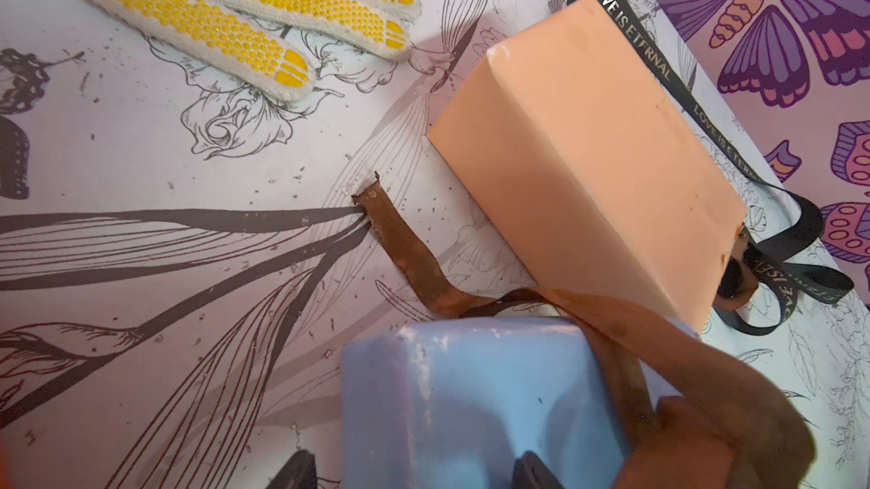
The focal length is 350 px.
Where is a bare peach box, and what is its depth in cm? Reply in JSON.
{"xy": [561, 134], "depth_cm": 17.1}
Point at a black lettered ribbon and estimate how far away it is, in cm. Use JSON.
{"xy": [788, 278], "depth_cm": 29.6}
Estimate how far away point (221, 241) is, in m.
0.156
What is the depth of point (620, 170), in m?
0.183
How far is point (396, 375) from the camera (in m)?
0.092
